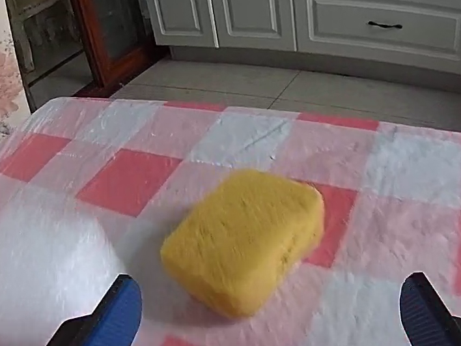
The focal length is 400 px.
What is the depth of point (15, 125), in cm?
57.7
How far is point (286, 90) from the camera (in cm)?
160.2
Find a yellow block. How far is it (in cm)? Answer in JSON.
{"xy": [234, 249], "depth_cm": 15.8}
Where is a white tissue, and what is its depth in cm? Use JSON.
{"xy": [41, 264], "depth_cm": 13.6}
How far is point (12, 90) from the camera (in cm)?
55.7
